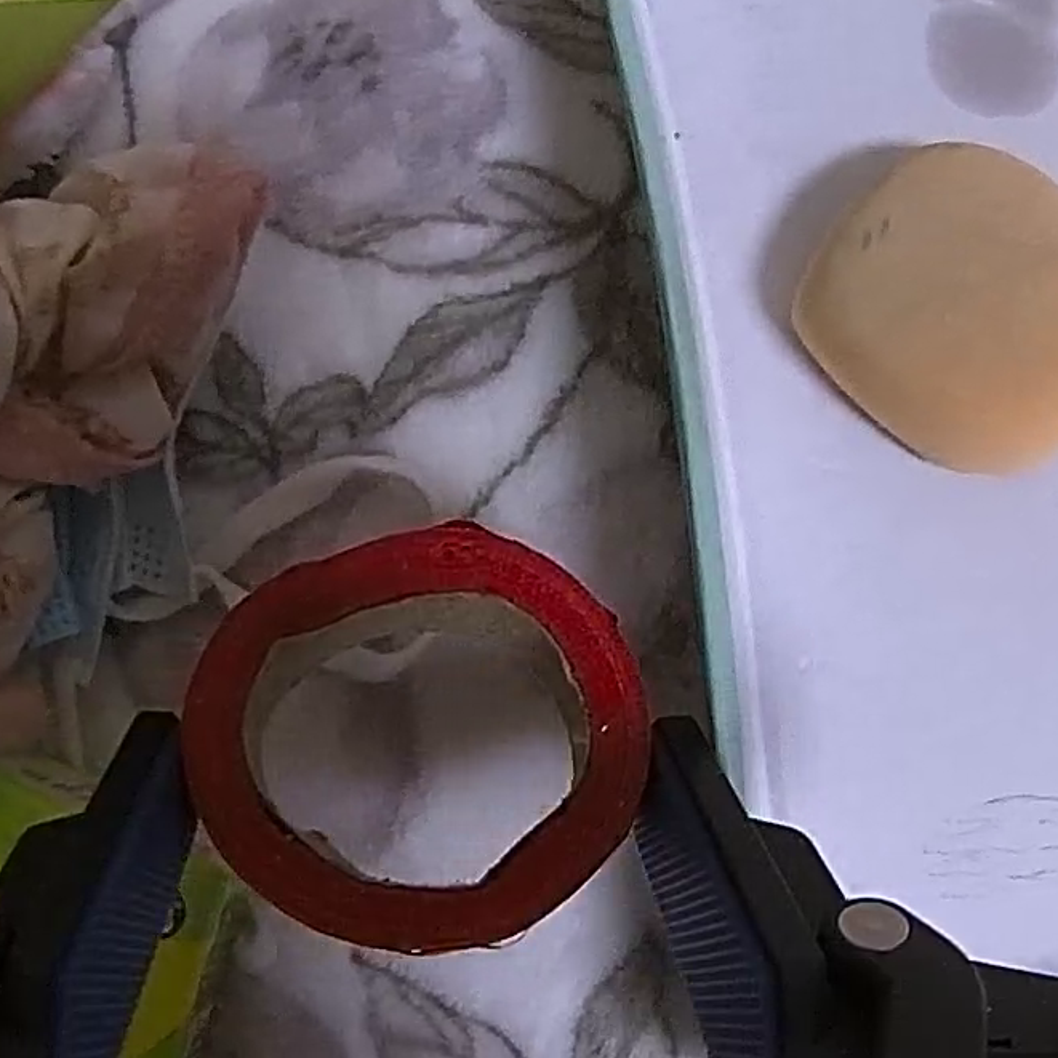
1. left or right: which way should the white tray near (1047, 671) move to be centred horizontally in the shot?
left
2. Please state whether the tan disc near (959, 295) is down or up from the red tape roll in the image frame.
up
3. If the red tape roll near (577, 837) had to go to where the white tray near (1047, 671) is, what would the move be in the camera's left/right, up/down and forward/back directions? Answer in inches.
2.9 inches right, then 0.5 inches up, then 0.5 inches forward
4. Does the red tape roll have a width below 3.7 inches? Reply YES or NO.
YES
5. Tell me whether the tan disc is left or right of the red tape roll in the image.
right
